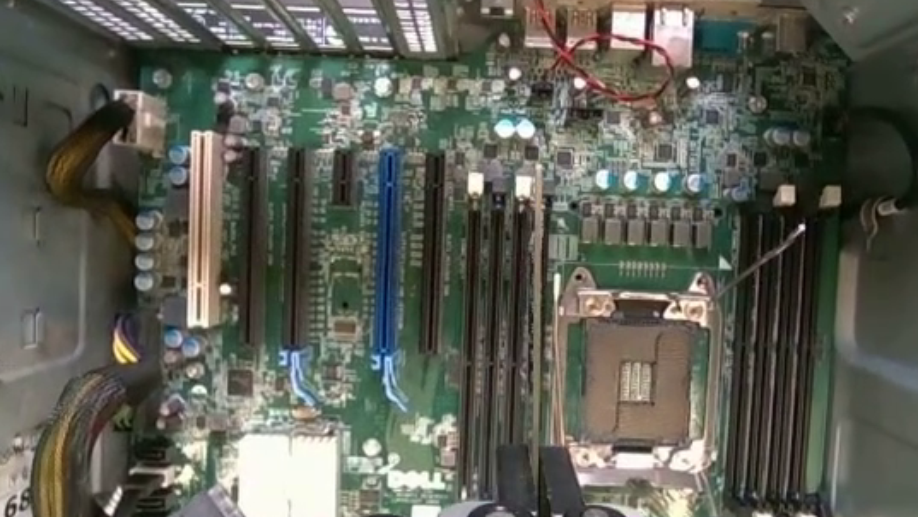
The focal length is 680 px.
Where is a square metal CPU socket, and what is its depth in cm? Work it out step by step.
Location: (636, 401)
Edge pixels: (637, 442), (642, 324)
Apparent size = sqrt((642 - 637)**2 + (442 - 324)**2) = 118 px
True size ~ 5.4 cm
Depth = focal length * true size / apparent size = 680 * 5.4 / 118 = 31.1 cm
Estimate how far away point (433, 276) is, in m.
0.298
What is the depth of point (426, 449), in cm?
31.0
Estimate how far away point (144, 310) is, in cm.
29.9
